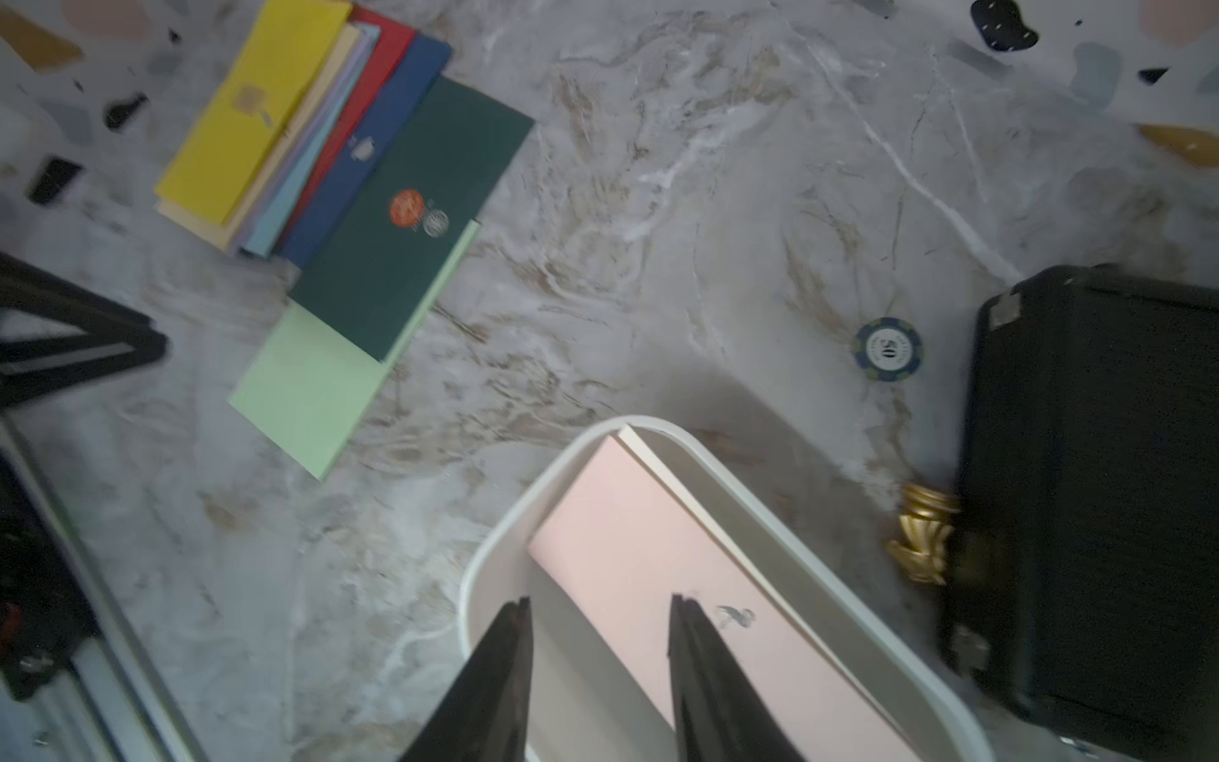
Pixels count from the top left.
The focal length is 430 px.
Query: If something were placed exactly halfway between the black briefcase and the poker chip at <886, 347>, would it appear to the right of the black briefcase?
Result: no
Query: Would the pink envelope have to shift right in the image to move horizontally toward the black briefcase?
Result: yes
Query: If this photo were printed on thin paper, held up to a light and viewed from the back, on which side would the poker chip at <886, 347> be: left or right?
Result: left
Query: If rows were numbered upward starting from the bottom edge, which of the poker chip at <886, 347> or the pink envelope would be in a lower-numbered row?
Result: the pink envelope
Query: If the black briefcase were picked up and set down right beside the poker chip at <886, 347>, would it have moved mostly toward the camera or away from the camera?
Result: away from the camera
